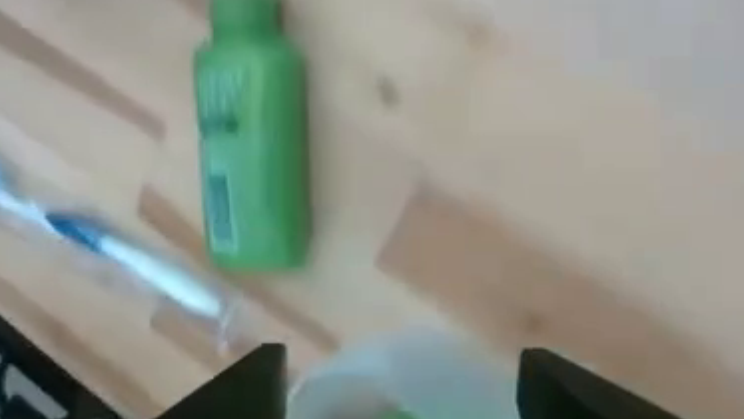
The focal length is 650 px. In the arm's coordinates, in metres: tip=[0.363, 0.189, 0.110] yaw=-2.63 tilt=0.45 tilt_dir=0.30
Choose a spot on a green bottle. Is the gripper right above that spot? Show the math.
Green bottle: pixel (250, 66)
Spot straight below the gripper: (530, 233)
Error right in the picture ≈ -0.090 m
Error up in the picture ≈ 0.053 m
Picture right, in the arm's axes = (cos(yaw), sin(yaw)) = (cos(-2.63), sin(-2.63)) = (-0.872, -0.490)
Picture up, in the arm's axes = (-sin(yaw), cos(yaw)) = (0.490, -0.872)
Move = error right · picture right + error up · picture up = -0.090 · (-0.872, -0.490) + 0.053 · (0.490, -0.872) = (0.104, -0.002) m
Target = tip + move = (0.363, 0.189) + (0.104, -0.002) = (0.467, 0.187) m
Distance to move = √(0.104² + (-0.002)²) = 0.104 m
Lined up (within 0.02 m)? 0.104 ≥ 0.02, so no
